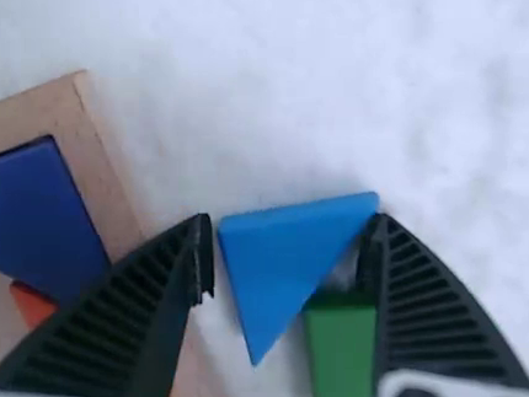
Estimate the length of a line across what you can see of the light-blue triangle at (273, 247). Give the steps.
Physical size ≈ 2.4 cm
Endpoints: (232, 215), (320, 284)
Size in the image = √((320 − 232)² + (284 − 215)²) = 112 px
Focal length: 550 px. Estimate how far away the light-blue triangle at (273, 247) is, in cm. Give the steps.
Depth = focal length × physical size / size in the image = 550 × 2.4 / 112 = 11.8 cm
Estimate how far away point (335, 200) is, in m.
0.117
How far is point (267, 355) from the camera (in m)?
0.132
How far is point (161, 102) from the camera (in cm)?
11.7
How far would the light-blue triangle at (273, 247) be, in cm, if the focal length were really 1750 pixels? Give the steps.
Depth = focal length × physical size / size in the image = 1750 × 2.4 / 112 = 37.5 cm
